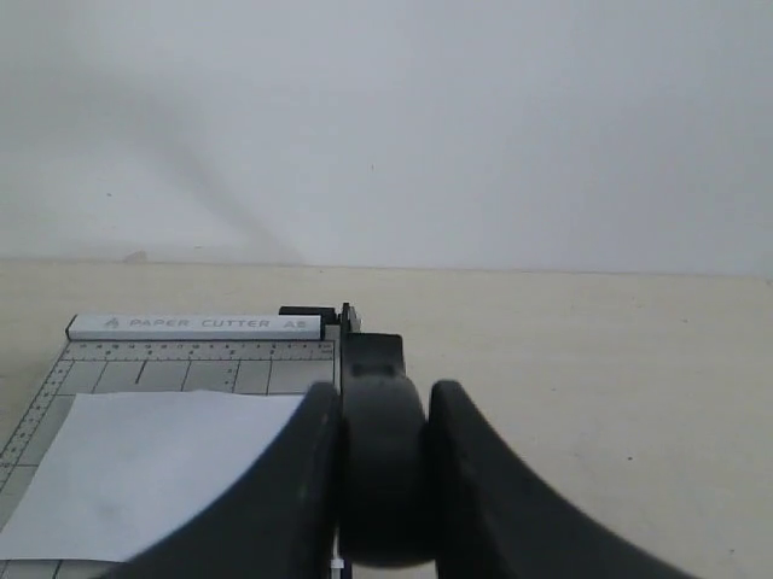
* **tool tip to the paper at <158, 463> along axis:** 152 millimetres.
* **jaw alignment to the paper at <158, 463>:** 113 millimetres to the left / 131 millimetres down.
